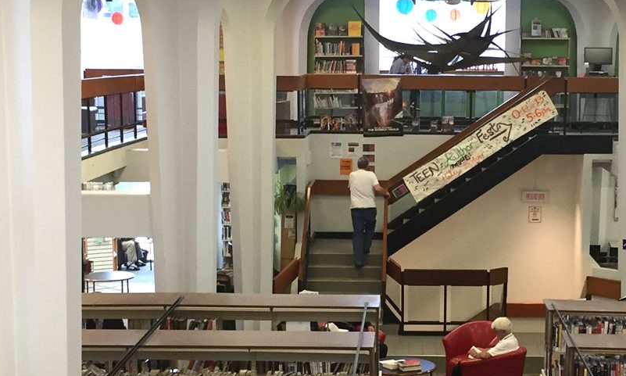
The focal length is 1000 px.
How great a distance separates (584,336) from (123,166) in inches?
364

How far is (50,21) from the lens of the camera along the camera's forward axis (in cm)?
552

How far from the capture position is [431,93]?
1699 centimetres

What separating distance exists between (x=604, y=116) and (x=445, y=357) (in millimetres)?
5319

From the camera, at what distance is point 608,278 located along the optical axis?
1410 cm

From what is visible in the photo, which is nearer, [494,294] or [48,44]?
[48,44]

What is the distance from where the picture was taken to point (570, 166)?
649 inches

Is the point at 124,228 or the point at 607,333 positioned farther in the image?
the point at 124,228

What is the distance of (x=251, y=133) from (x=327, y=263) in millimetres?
3879

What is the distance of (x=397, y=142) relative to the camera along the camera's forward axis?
16.9m

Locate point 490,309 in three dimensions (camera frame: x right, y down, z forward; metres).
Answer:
(2.48, 1.70, 13.82)

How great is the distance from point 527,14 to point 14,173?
16.8m

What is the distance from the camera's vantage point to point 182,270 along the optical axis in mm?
9812

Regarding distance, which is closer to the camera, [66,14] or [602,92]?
[66,14]

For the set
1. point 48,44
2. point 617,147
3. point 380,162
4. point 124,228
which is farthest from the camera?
point 380,162

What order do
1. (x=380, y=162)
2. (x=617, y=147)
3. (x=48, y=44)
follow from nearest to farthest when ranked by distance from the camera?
(x=48, y=44) < (x=617, y=147) < (x=380, y=162)

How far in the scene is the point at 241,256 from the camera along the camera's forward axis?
11.8 meters

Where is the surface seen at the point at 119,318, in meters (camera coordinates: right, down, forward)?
(-1.44, 0.98, 7.80)

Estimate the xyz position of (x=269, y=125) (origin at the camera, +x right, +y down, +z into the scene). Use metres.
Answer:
(-0.52, -0.77, 12.51)

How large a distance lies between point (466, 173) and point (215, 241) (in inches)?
212

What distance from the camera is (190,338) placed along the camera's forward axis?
6.74 m

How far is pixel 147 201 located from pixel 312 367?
343cm

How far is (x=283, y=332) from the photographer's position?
22.8 ft
